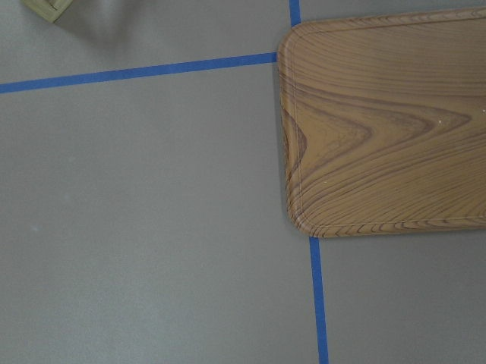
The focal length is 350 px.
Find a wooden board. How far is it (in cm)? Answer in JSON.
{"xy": [379, 120], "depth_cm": 35.1}
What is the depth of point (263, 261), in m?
0.378
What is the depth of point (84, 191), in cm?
38.9
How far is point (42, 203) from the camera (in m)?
0.393
